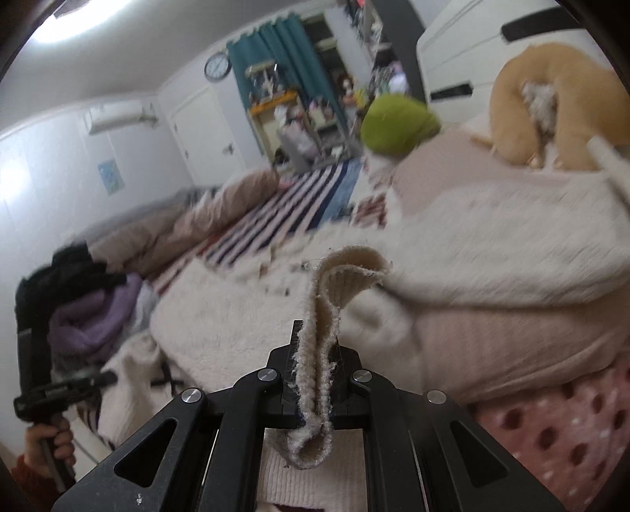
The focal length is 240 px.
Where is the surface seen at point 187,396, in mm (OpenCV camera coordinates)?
(-41, 43, 64)

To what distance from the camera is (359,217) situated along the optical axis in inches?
22.06

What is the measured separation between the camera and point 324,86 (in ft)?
7.592

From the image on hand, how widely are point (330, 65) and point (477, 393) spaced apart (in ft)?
11.112

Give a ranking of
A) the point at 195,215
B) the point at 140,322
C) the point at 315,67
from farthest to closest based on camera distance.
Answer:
the point at 315,67 > the point at 195,215 > the point at 140,322

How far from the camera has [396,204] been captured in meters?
0.531

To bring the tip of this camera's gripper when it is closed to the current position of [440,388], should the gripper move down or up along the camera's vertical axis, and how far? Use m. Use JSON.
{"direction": "down", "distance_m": 0.050}

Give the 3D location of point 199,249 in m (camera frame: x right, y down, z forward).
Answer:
(-0.409, -0.063, 0.831)

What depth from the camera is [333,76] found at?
7.661ft

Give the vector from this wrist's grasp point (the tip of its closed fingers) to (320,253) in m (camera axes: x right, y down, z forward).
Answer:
(0.018, -0.059, 0.293)

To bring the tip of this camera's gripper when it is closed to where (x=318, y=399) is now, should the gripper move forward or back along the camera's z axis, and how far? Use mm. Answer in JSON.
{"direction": "back", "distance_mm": 54}

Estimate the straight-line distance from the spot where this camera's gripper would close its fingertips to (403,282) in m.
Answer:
0.110

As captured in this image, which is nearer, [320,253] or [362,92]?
[320,253]

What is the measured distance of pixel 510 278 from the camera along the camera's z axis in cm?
12.7

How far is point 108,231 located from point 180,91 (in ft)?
11.768

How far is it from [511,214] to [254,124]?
3.223 m

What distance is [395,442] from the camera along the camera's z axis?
0.048 m

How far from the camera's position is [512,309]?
12.1cm

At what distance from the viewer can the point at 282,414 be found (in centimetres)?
6.7

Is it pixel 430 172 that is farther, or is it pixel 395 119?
pixel 395 119

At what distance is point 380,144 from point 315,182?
16.46 inches

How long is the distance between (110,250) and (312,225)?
2.172 feet

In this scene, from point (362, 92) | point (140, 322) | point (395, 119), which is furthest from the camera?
point (362, 92)

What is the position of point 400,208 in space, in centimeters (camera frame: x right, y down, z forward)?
(20.3, -12.9, 50.2)

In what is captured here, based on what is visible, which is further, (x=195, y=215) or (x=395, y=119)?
(x=195, y=215)

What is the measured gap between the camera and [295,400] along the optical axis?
7.3 cm

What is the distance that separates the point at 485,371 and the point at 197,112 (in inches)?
159.87
